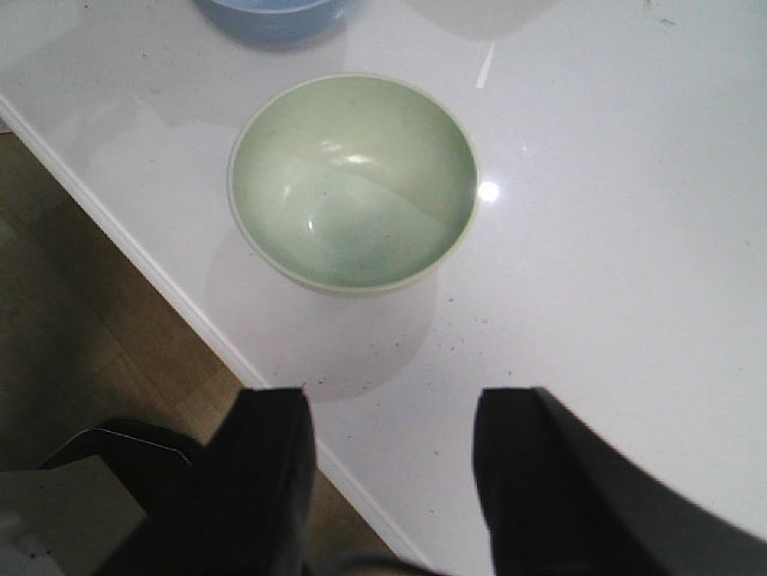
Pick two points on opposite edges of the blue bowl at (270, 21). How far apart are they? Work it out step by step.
Actual span ≈ 8.4 cm
Edge pixels: (215, 20), (336, 20)
Span in the image = 336 - 215 = 121 px
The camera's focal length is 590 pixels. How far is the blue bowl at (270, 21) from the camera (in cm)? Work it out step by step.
Depth = focal length * actual span / span in the image = 590 * 8.4 / 121 = 41.0 cm
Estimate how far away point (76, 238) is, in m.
1.27
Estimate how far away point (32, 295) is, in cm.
122.4
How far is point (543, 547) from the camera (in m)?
0.07
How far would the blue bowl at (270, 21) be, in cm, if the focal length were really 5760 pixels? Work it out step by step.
Depth = focal length * actual span / span in the image = 5760 * 8.4 / 121 = 399.9 cm
